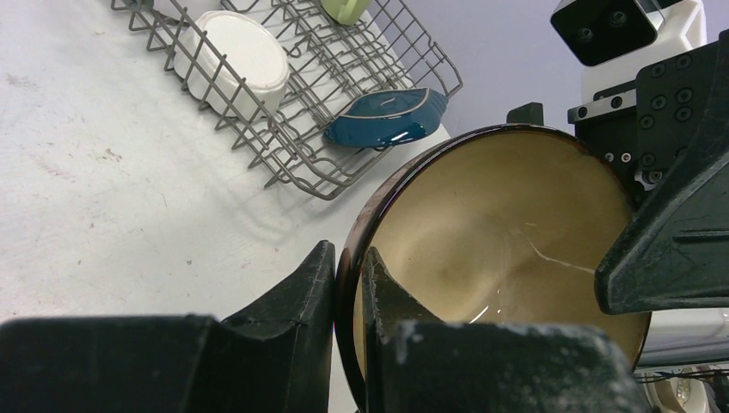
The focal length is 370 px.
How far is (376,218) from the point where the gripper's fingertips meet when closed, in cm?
3.8

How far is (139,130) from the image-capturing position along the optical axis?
0.382 meters

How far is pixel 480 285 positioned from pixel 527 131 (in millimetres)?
81

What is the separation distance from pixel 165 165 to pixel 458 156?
342 mm

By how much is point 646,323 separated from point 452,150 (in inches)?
4.35

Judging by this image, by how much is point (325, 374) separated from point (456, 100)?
753 mm

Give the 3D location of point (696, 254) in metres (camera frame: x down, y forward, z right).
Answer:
(0.014, 0.121, 0.110)

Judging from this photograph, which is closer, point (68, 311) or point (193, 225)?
point (68, 311)

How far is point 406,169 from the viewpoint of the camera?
126 mm

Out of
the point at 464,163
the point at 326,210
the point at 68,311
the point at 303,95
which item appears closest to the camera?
the point at 464,163

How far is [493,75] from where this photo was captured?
0.715 m

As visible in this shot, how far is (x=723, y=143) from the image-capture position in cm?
12.5

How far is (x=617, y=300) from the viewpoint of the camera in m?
0.117

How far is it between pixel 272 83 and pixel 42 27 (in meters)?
0.227

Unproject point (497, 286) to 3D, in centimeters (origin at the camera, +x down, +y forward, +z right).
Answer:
(3.6, 18.0, 6.5)

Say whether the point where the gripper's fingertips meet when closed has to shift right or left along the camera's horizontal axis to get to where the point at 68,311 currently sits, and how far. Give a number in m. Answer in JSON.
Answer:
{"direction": "left", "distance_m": 0.226}

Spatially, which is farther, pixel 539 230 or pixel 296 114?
pixel 296 114

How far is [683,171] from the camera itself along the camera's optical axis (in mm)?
126

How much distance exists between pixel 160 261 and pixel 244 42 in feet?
0.894

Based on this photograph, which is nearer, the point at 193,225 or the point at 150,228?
the point at 150,228

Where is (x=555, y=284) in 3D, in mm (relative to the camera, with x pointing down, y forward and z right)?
(33, 168, 88)

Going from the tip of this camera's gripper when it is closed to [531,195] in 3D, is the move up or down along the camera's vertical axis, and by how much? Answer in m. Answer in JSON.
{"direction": "up", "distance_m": 0.023}

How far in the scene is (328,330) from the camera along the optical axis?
0.116m

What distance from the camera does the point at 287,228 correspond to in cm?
44.1

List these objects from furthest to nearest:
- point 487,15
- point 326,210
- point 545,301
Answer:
1. point 487,15
2. point 326,210
3. point 545,301

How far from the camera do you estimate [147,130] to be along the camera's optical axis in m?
0.387

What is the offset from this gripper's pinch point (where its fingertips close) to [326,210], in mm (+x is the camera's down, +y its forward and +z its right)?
(-18, 338, -42)
